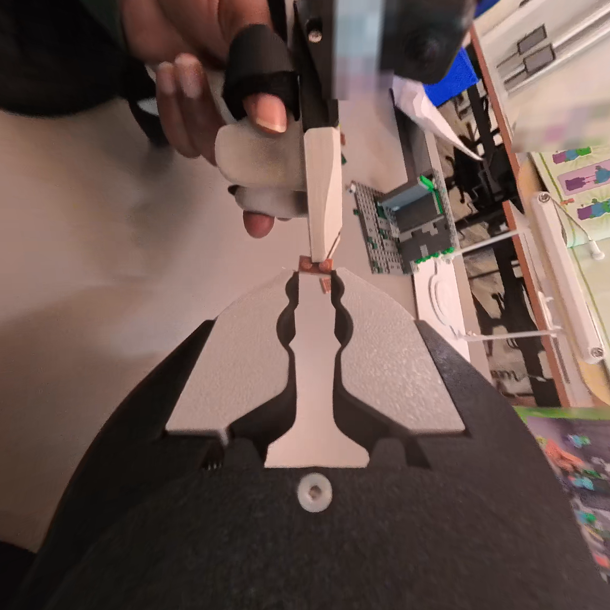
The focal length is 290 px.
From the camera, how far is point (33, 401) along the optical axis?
0.464ft

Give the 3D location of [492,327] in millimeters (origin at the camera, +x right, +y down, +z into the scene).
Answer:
(1469, 157, 2196)

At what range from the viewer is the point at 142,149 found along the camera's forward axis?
0.646ft

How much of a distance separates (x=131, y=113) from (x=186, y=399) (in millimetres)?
222

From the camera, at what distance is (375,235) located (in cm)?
37.3

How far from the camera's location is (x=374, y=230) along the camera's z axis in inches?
14.71

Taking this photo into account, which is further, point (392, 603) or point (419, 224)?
point (419, 224)

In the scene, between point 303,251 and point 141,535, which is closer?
point 141,535

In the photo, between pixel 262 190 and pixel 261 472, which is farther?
pixel 262 190

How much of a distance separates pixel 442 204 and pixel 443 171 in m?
3.338

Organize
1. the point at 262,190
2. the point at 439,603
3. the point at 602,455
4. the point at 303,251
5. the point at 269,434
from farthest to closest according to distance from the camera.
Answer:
the point at 602,455 > the point at 303,251 > the point at 262,190 > the point at 269,434 > the point at 439,603

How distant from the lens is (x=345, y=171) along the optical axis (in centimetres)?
36.5

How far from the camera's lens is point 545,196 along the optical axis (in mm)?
334

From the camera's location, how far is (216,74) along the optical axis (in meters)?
0.149

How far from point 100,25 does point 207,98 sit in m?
0.114

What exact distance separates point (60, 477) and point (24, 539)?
23mm

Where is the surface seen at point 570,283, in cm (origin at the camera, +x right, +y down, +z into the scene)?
(31.0, -2.7, 32.2)

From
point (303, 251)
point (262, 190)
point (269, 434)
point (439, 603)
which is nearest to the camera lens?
point (439, 603)

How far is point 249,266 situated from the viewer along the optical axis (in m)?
0.236

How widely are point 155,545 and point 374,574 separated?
33 mm

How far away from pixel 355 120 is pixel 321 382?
0.385 meters

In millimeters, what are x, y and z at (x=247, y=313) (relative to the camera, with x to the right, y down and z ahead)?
(-19, 2, 99)

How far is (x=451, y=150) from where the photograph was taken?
3.453 meters
